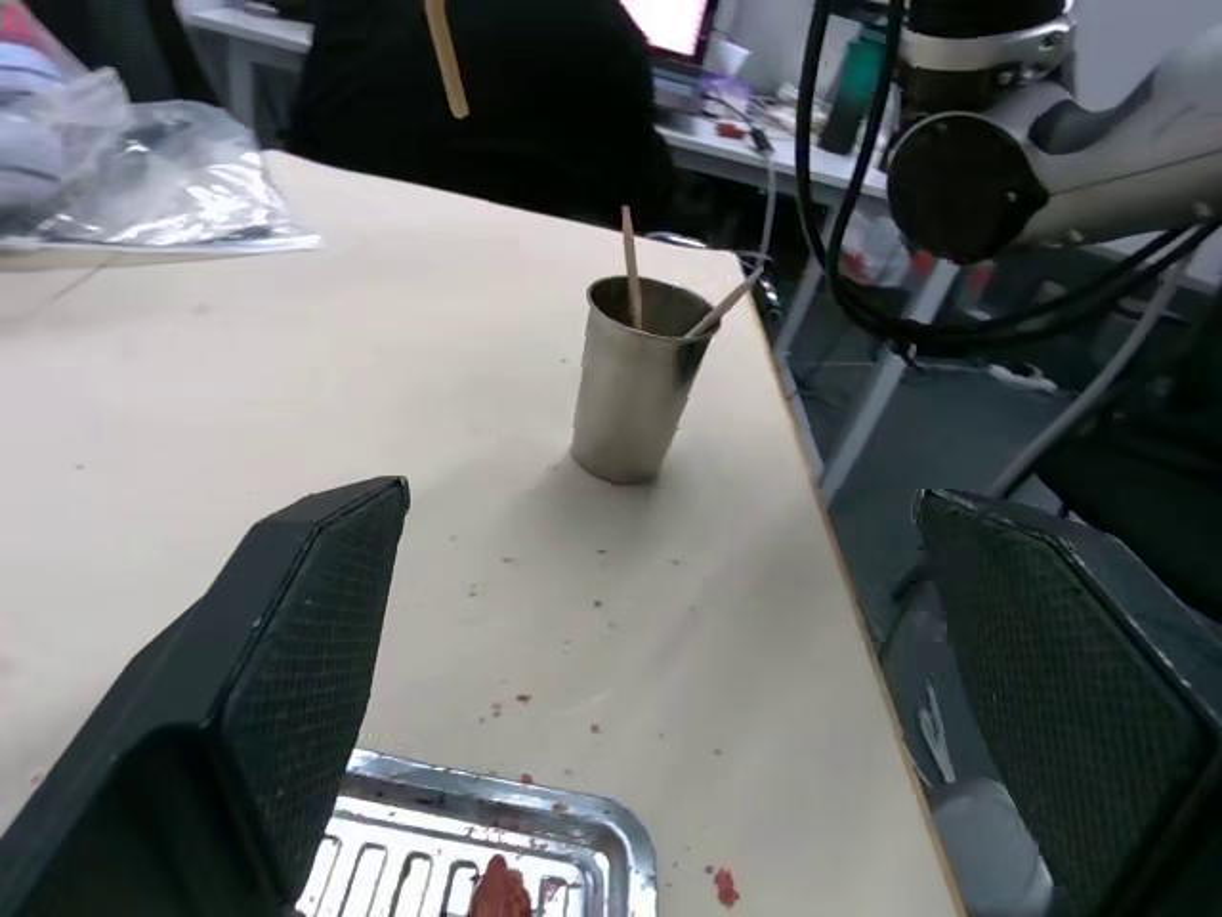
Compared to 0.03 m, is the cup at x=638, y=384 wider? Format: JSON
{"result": true}
